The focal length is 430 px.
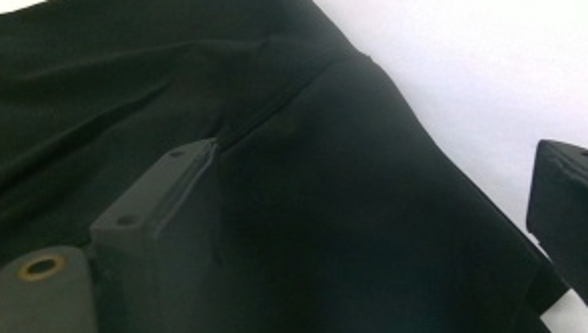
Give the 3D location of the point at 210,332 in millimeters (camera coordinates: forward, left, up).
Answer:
(131, 24, -47)

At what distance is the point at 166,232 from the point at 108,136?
135 millimetres

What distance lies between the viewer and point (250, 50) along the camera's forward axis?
0.194 meters

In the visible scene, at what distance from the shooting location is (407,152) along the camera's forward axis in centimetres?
16.0

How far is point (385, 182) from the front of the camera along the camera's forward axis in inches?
6.15

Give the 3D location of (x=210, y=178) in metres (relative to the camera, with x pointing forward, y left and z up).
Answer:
(0.090, 0.017, -0.002)

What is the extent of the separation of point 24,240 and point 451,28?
203 mm

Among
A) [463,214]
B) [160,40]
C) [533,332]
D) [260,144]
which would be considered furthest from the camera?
[160,40]

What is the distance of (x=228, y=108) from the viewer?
0.600ft

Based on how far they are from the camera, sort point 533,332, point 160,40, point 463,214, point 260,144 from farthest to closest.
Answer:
point 160,40 → point 260,144 → point 463,214 → point 533,332

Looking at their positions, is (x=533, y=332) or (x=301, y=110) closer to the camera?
(x=533, y=332)

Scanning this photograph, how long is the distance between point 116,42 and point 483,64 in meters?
0.174

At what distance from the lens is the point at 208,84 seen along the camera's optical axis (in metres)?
0.191

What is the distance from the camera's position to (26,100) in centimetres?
20.3

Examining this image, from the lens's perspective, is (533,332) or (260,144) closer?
(533,332)

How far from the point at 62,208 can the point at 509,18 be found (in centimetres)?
21.6

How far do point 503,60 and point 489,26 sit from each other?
0.90 inches

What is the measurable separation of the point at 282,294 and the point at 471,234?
0.063 meters

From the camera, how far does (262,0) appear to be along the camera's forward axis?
0.212 metres

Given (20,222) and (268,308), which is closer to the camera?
(268,308)

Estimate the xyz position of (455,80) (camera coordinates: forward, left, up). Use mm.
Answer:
(187, -73, 39)

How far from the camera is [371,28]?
0.210 meters

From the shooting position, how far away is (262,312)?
133 mm
